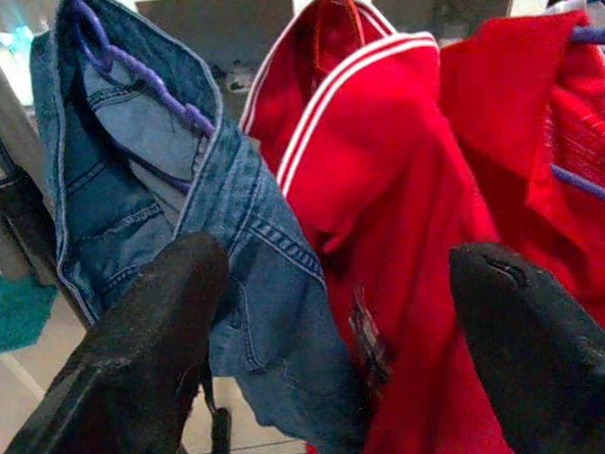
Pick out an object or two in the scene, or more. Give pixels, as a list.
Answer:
- purple hanger [135, 65]

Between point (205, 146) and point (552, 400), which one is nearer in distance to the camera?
point (552, 400)

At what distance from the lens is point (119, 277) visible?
0.341 metres

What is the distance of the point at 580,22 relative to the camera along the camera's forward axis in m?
0.216

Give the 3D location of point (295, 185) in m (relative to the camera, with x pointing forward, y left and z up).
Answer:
(0.229, 0.004, 0.024)

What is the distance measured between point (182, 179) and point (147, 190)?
0.112 m

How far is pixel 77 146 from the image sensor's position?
281 mm

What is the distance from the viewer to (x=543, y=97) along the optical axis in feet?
0.725

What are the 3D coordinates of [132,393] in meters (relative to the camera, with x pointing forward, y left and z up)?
(0.060, 0.026, -0.025)

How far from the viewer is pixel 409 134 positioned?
20.4cm

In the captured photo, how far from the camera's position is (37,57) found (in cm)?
26.8

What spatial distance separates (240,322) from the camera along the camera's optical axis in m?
0.280

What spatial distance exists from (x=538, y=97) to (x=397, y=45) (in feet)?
0.285

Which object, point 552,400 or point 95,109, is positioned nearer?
point 552,400

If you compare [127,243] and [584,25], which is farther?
[127,243]

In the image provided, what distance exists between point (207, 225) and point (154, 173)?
112mm

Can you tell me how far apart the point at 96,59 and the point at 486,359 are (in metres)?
0.273

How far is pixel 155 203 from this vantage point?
0.353 m
